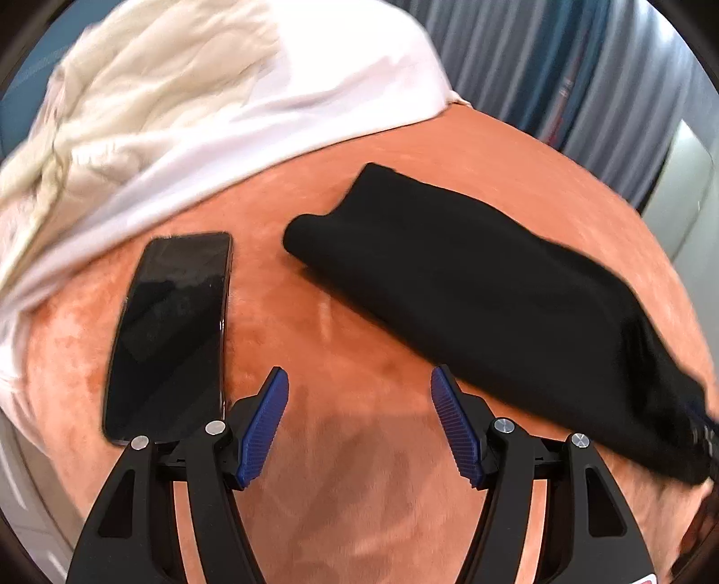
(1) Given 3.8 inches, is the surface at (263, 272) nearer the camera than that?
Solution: no
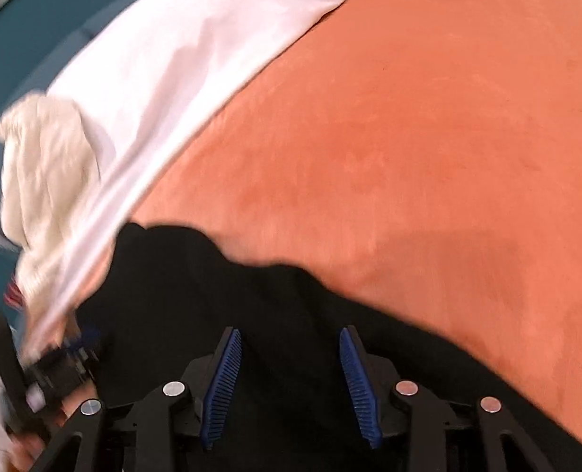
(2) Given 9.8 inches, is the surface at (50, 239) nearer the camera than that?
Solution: no
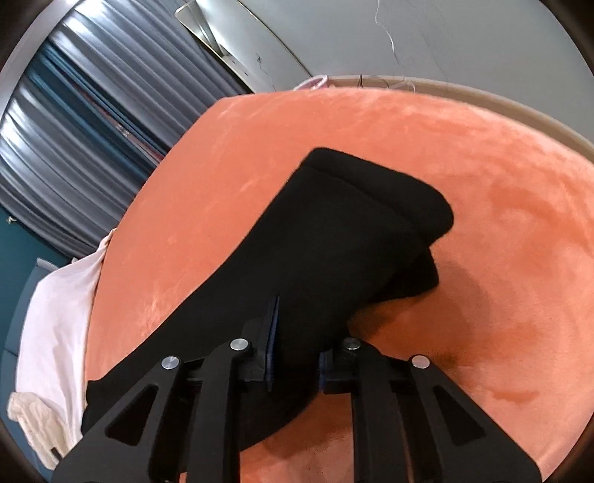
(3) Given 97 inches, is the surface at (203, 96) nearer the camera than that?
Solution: yes
